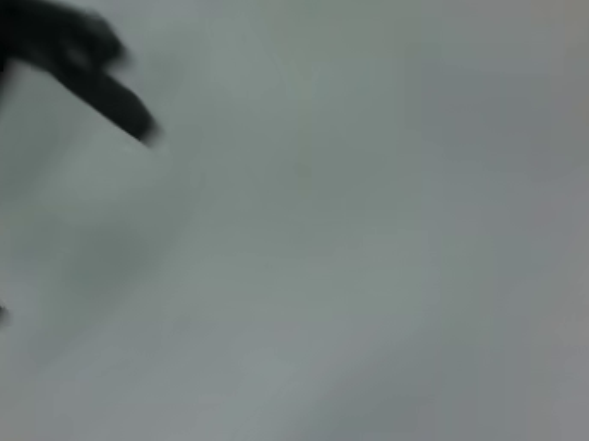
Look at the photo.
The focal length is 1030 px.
What's the distance from my viewpoint to point (387, 235)?
a: 35.9cm b: 17.6cm
a
What's the distance from my viewpoint to point (581, 392)?
a: 14.9cm b: 64.8cm c: 31.1cm d: 7.2cm
c
What's the distance from my viewpoint to point (430, 246)?
a: 35.1cm b: 16.6cm
a
What's the distance from my viewpoint to point (456, 0)?
a: 8.8cm b: 39.5cm c: 83.5cm d: 18.6cm
b
What's the distance from my viewpoint to point (557, 202)?
a: 34.1cm b: 74.7cm
a
What's the distance from my viewpoint to point (235, 264)?
a: 62.3cm b: 37.7cm
b
Is point (362, 122) nearer than 70cm to the camera or not?
a: Yes b: No
a
